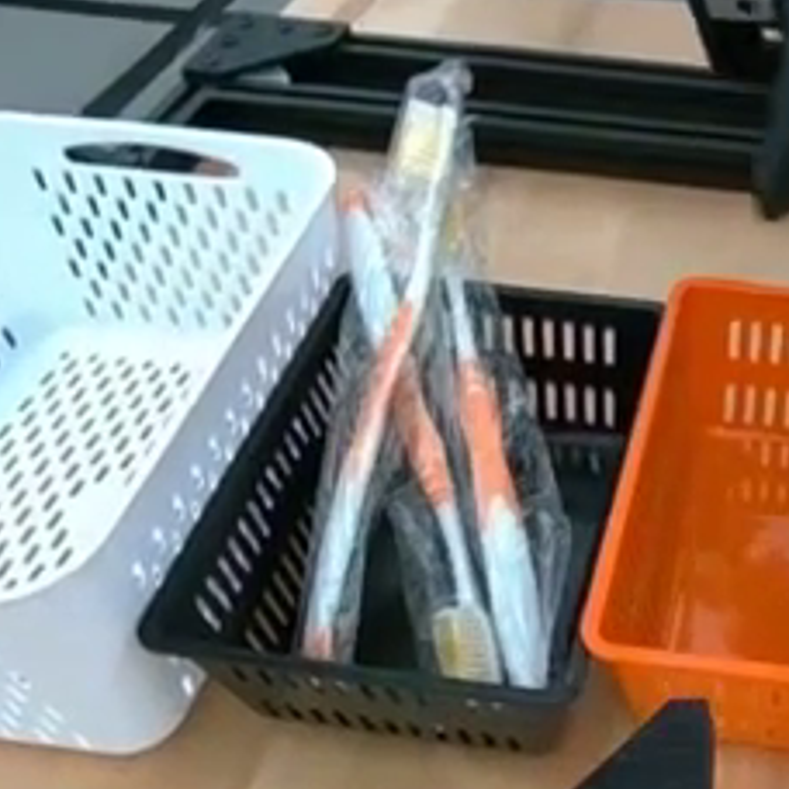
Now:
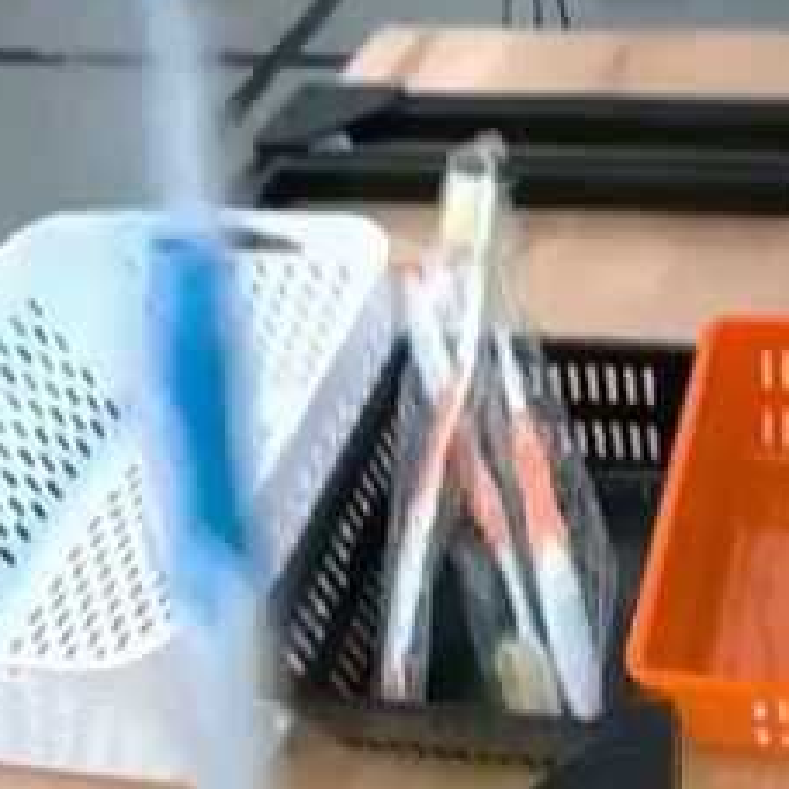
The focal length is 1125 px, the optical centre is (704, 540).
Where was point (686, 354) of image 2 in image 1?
[652, 315]
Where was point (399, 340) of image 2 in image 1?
[341, 278]
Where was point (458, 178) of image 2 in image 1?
[417, 104]
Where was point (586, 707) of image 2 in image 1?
[530, 679]
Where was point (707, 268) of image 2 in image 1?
[663, 238]
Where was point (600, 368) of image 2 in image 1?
[557, 324]
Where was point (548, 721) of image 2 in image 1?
[487, 692]
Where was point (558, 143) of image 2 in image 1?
[510, 101]
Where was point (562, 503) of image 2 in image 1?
[512, 461]
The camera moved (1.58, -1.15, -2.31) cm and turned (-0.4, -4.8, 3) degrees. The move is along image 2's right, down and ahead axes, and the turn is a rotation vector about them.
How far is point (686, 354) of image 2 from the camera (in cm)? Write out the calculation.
Same point in image 1: (652, 315)
Lens distortion: small
Without the rotation = (652, 315) rotated by (0.4, 4.8, -3) degrees = (734, 308)
Parallax in x = 734 - 686 = 48 px
Pixels from centre = 734 - 704 = 30 px
Depth = (focal length × move right - pixels from centre × move ahead) / parallax = (1125 × 1.58 - 30 × (-2.31)) / 48 = (1777.5 - (-69.3)) / 48 = 1846.8 / 48 = 38.5 cm
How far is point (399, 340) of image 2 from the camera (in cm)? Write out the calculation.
Same point in image 1: (341, 278)
Lens distortion: small
Without the rotation = (341, 278) rotated by (0.4, 4.8, -3) degrees = (429, 292)
Parallax in y = 292 - 340 = -48 px
Pixels from centre = 292 - 540 = -248 px
Depth = (focal length × move down - pixels from centre × move ahead) / parallax = (1125 × (-1.15) - (-248) × (-2.31)) / (-48) = (-1293.75 - 572.88) / (-48) = -1866.63 / (-48) = 38.9 cm
